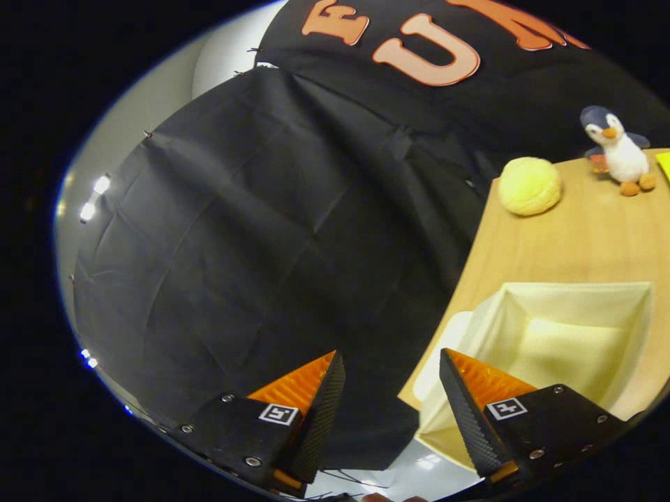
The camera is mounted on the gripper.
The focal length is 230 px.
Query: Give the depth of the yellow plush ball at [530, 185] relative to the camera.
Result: 343 millimetres
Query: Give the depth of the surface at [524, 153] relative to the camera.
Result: 544 millimetres
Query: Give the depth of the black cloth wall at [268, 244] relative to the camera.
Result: 675 millimetres
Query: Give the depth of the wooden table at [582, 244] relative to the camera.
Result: 236 millimetres
